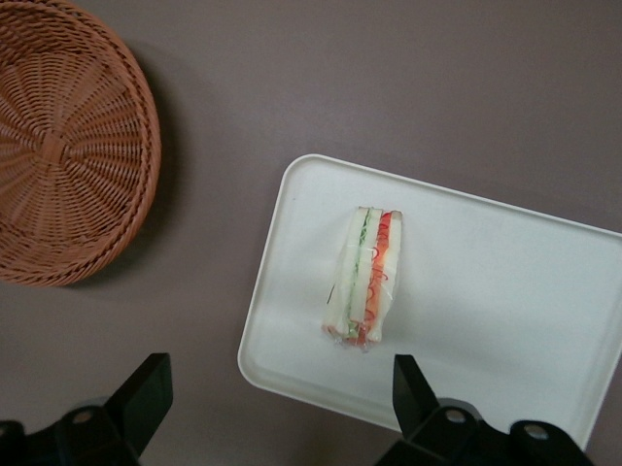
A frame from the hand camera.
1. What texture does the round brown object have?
It has a woven wicker texture, with strands radiating from the center and a braided rim.
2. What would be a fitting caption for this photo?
A wrapped sandwich on a white tray beside a round wicker basket.
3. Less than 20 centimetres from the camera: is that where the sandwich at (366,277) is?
no
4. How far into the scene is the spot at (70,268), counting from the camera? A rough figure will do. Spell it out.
thirty-nine centimetres
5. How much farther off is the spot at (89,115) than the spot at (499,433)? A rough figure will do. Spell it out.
thirty-one centimetres
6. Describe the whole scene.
A sandwich in clear wrapping lies on a white rectangular tray with rounded corners, on a plain grayish-brown surface. A round woven brown basket is partly visible at the upper left. Two black gripper fingers reach in from the bottom edge.
